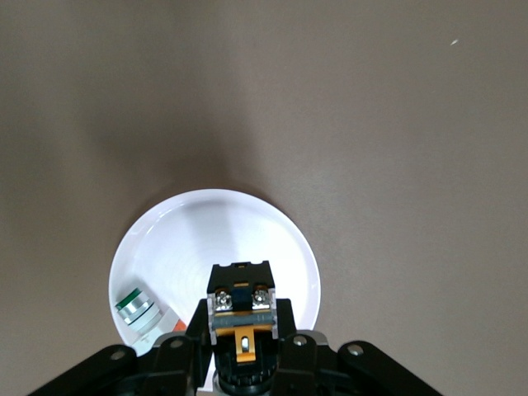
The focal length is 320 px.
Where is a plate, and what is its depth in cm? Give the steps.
Position in the image: (247, 239)
Edge pixels: (109, 280), (311, 250)
Apparent span = sqrt((311 - 109)^2 + (280 - 250)^2) = 204 px
Real span ≈ 17.8 cm
Distance from the camera = focal length * real span / apparent span = 320 * 17.8 / 204 = 27.9 cm
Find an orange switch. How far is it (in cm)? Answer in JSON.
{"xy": [240, 312], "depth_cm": 13.0}
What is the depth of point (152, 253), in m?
0.284
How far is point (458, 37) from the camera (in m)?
0.277
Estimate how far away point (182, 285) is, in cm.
28.9
